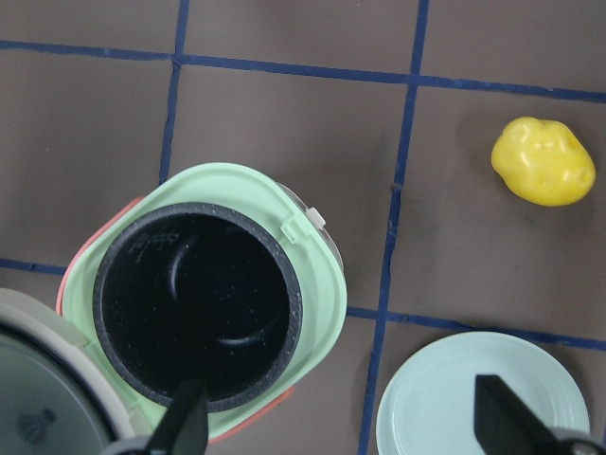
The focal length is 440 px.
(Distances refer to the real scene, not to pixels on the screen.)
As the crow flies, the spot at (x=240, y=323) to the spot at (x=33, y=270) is 25.7 centimeters.
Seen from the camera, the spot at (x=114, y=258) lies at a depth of 30.1 centimeters.
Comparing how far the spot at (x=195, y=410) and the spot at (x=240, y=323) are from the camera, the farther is the spot at (x=240, y=323).
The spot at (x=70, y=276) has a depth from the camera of 31.5 centimeters.
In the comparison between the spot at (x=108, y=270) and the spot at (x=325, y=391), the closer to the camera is the spot at (x=108, y=270).
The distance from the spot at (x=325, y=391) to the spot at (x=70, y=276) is 27.4 centimeters.
